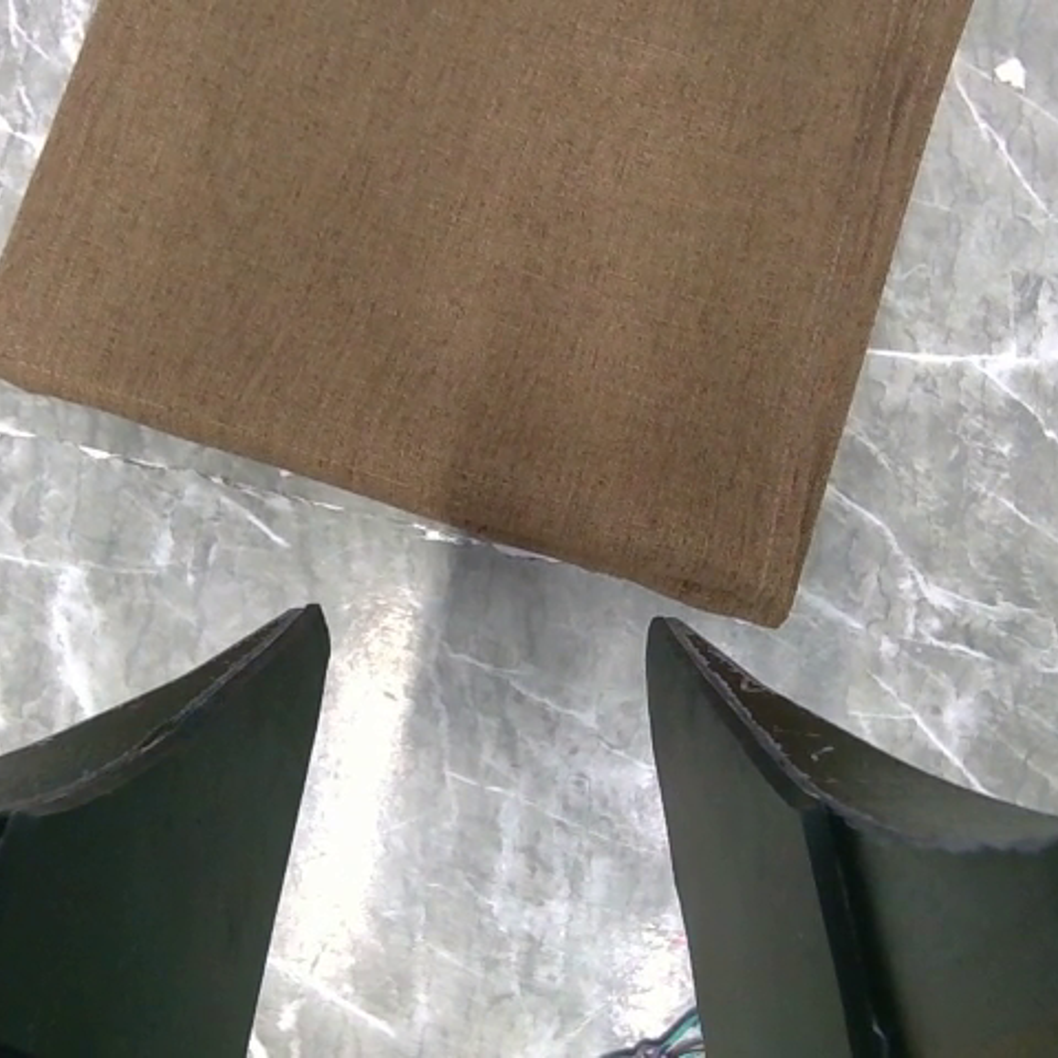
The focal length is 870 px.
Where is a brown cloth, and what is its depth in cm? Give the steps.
Location: (516, 270)
Edges: (74, 77), (875, 315)
Span in the image = √((875 − 74)² + (315 − 77)²) = 836 px
Real span ≈ 24.2 cm
Distance from the camera = focal length × real span ÷ span in the image = 870 × 24.2 ÷ 836 = 25.2 cm
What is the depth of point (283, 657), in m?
0.126
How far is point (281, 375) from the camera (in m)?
0.239
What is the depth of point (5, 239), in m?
0.256
